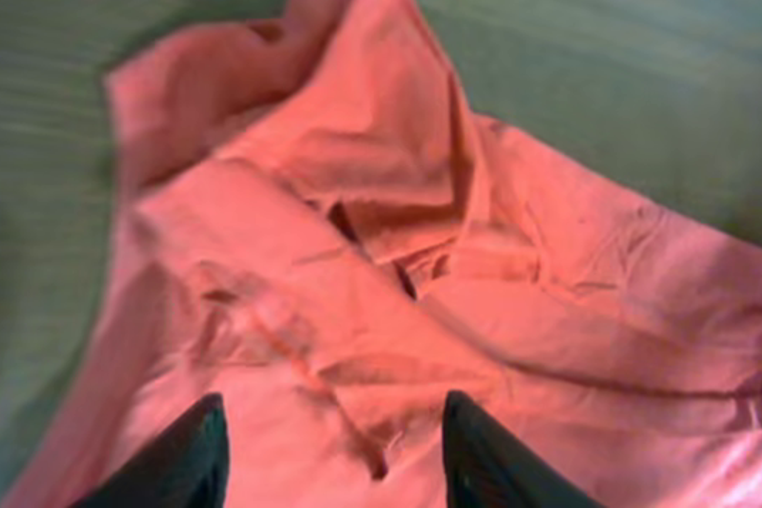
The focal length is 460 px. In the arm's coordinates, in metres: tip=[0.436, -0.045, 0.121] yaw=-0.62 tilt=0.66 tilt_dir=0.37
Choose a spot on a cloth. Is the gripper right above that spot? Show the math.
Cloth: pixel (376, 258)
Spot straight below the gripper: (229, 347)
Error right in the picture ≈ 0.070 m
Error up in the picture ≈ 0.043 m
Picture right, in the arm's axes = (cos(yaw), sin(yaw)) = (cos(-0.62), sin(-0.62)) = (0.814, -0.581)
Picture up, in the arm's axes = (-sin(yaw), cos(yaw)) = (0.581, 0.814)
Move = error right × picture right + error up × picture up = 0.070 × (0.814, -0.581) + 0.043 × (0.581, 0.814) = (0.082, -0.006) m
New position = tip + move = (0.436, -0.045) + (0.082, -0.006) = (0.518, -0.051) m
Distance to move = √(0.082² + (-0.006)²) = 0.082 m
Lined up (within 0.02 m)? 0.082 ≥ 0.02, so no
